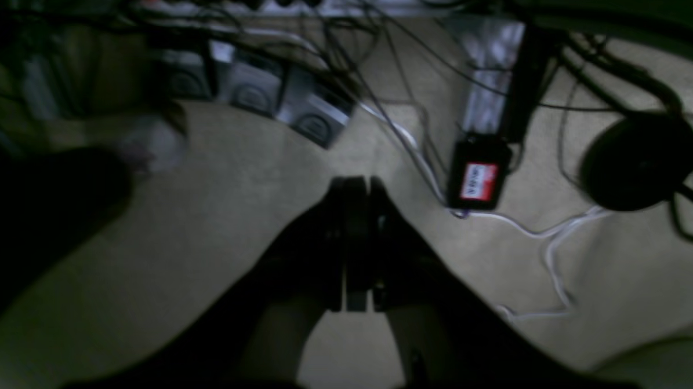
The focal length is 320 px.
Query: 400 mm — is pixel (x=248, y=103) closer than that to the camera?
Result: no
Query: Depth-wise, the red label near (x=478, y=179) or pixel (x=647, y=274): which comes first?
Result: the red label near (x=478, y=179)
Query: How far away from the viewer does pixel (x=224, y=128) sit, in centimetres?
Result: roughly 65.3 cm
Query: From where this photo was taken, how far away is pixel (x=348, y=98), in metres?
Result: roughly 0.588 m
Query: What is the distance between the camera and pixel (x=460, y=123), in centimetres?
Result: roughly 58.1 cm
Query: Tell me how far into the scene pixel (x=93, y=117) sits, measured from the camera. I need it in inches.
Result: roughly 24.5 in
